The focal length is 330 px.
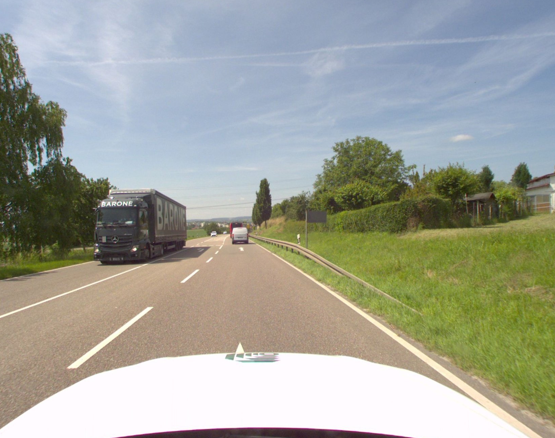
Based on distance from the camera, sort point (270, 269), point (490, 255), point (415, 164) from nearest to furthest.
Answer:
point (490, 255) → point (270, 269) → point (415, 164)

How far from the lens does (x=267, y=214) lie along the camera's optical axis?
226 feet

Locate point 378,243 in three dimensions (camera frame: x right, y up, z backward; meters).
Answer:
(4.21, -1.03, -14.43)

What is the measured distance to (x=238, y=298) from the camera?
7380 millimetres

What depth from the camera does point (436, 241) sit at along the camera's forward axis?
1093 cm

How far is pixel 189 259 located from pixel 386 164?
30701 millimetres

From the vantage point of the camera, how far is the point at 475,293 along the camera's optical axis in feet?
21.3

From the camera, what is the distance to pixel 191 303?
6733 mm

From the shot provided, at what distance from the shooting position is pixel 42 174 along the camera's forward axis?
20.4 meters

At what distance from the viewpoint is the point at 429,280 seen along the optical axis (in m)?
7.82

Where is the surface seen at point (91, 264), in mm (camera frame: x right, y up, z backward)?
(-9649, -2333, -16103)

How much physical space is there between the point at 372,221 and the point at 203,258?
31.5ft

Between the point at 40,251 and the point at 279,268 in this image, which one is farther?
the point at 40,251

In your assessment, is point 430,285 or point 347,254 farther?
point 347,254

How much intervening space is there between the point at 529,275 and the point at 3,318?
9.51m

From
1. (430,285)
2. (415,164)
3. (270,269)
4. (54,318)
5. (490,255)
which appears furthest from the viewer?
(415,164)

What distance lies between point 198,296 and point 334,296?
308 centimetres

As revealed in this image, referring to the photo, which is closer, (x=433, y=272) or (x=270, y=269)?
(x=433, y=272)

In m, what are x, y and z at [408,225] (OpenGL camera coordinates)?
(6.10, -0.30, -16.17)

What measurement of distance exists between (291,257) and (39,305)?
1094 centimetres

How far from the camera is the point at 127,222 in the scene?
54.3ft

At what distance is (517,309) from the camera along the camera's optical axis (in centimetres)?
498

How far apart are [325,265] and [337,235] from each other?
11785mm
